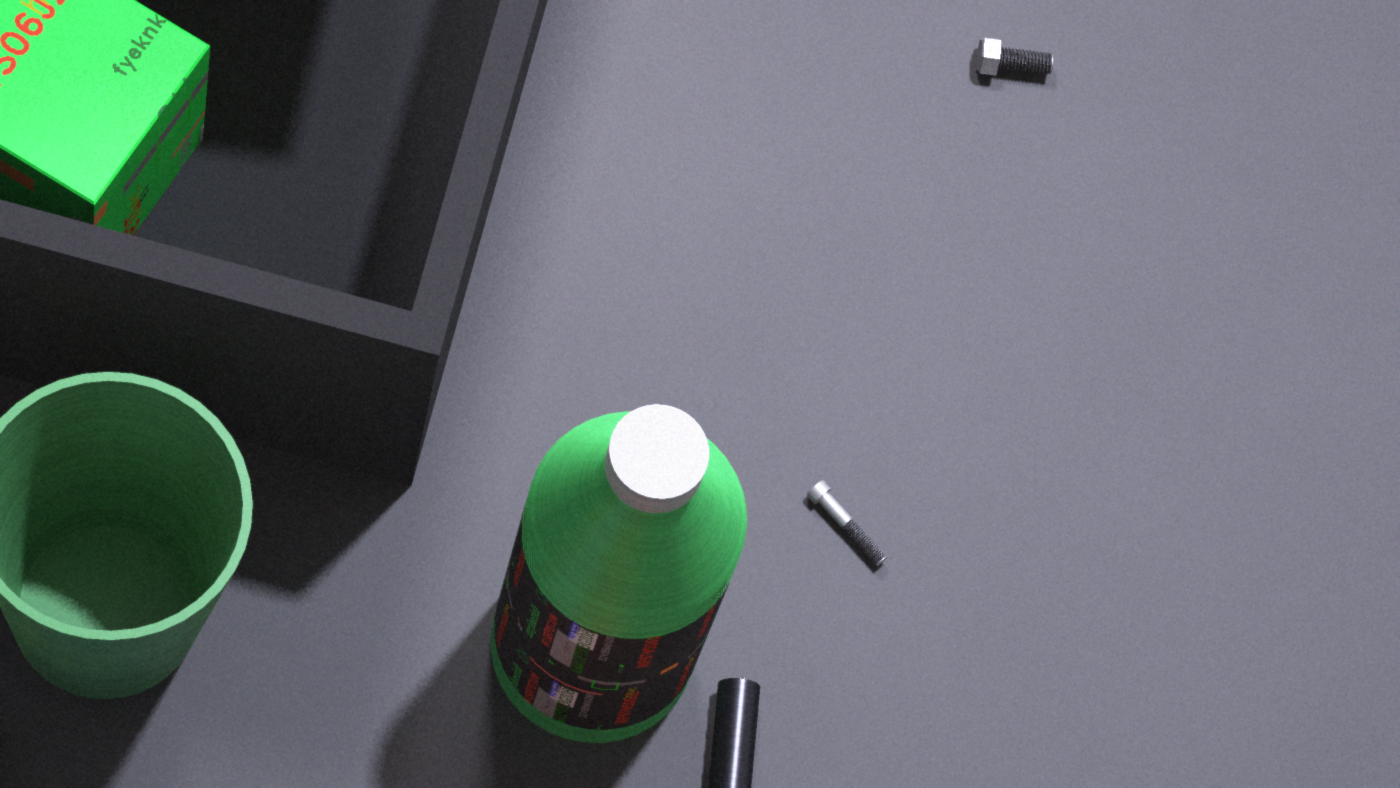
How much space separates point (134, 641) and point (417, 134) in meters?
0.255

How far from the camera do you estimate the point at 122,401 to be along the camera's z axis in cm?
151.9

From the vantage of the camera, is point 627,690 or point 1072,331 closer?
point 627,690

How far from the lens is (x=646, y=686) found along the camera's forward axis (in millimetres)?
1542

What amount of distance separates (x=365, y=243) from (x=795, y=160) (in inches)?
6.12

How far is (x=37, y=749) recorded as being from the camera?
1.568m

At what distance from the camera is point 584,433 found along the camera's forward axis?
4.865 ft

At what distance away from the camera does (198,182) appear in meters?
1.644

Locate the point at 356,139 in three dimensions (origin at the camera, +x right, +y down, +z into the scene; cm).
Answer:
(-11.9, -8.8, 165.8)

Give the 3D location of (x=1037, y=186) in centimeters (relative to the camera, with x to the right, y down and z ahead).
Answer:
(11.9, -7.3, 168.8)

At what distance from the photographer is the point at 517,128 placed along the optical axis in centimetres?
167.1

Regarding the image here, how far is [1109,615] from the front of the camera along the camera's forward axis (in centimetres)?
163.3

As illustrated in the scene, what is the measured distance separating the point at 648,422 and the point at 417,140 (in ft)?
0.844

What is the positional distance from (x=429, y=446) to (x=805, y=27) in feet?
0.690

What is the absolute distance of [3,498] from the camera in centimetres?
152.8

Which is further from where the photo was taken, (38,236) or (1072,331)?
(1072,331)
